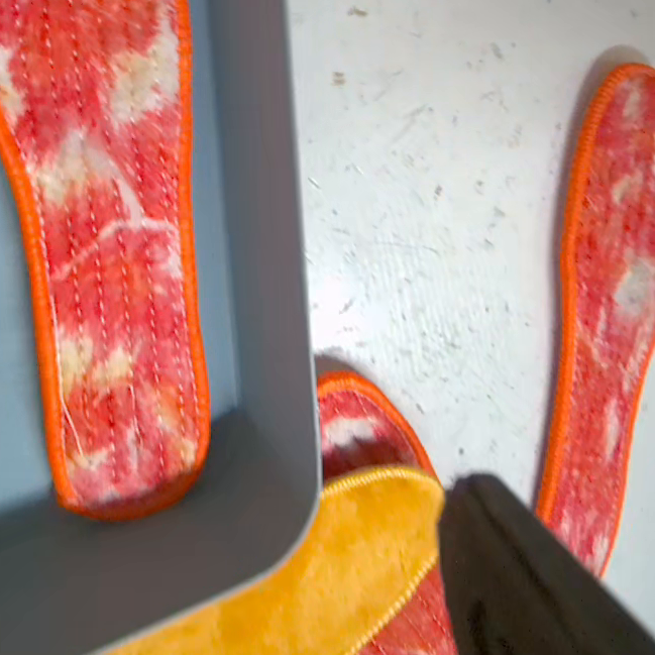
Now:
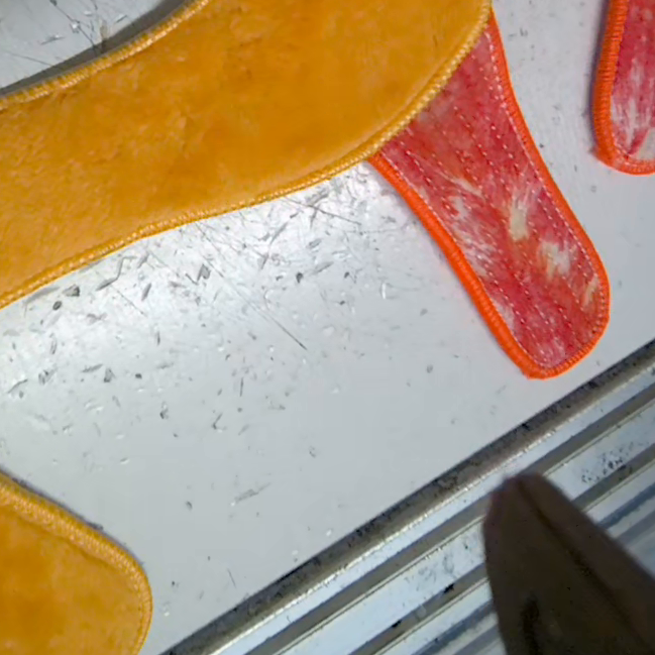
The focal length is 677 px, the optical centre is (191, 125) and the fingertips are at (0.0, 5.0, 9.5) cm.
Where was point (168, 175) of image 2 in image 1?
out of view
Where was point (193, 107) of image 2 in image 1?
out of view
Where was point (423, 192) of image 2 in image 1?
out of view
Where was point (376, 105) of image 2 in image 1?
[350, 627]
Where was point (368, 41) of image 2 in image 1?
[346, 577]
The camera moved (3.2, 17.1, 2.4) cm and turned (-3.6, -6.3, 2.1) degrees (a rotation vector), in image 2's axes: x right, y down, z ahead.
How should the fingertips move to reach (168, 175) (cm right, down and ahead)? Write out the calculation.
Match in image 1: out of view, so can't triangulate
Depth by eye ~ 23.0 cm
Right of the camera = (x - centre x) * depth / focal length = (168 - 191) * 23.0 / 677 = -0.8 cm
Down from the camera = (y - centre y) * depth / focal length = (175 - 125) * 23.0 / 677 = 1.7 cm
From the fingertips = (right, down, depth) - fingertips = (-0.8, 1.7, 23.0) - (0.0, 5.0, 9.5) = (-0.8, -3.3, 13.5) cm
Between the fingers? no
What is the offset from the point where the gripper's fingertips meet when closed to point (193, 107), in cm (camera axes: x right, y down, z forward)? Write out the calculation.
Match in image 1: out of view, so can't triangulate
Depth by eye ~ 22.8 cm
Right of the camera = (x - centre x) * depth / focal length = (193 - 191) * 22.8 / 677 = 0.1 cm
Down from the camera = (y - centre y) * depth / focal length = (107 - 125) * 22.8 / 677 = -0.6 cm
From the fingertips = (right, down, depth) - fingertips = (0.1, -0.6, 22.8) - (0.0, 5.0, 9.5) = (0.1, -5.6, 13.3) cm
Between the fingers? no
